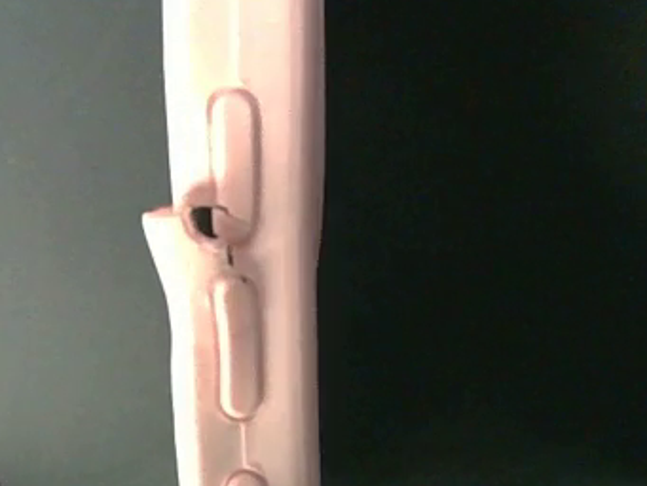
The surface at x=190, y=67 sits 0.058 m from the camera.
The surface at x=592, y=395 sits 0.089 m from the camera.
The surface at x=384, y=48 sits 0.111 m from the camera.
